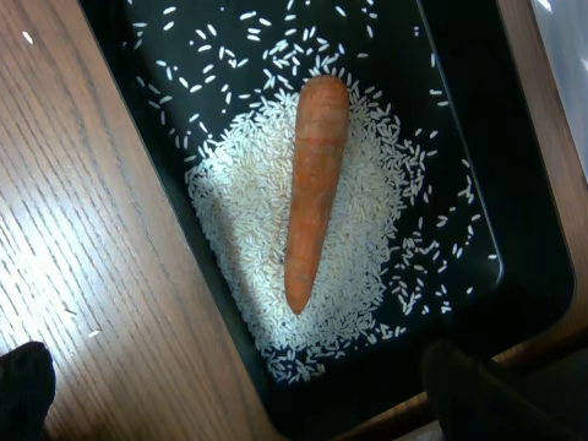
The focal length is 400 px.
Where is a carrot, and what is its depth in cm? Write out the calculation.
Pixel: (324, 104)
Edge pixels: (304, 306), (327, 76)
Size in the image = √((327 - 304)² + (306 - 76)²) = 231 px
Real size ≈ 12.6 cm
Depth = focal length × real size / size in the image = 400 × 12.6 / 231 = 21.8 cm
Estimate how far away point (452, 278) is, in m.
0.25
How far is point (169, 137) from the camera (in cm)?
21.8
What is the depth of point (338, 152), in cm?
20.9
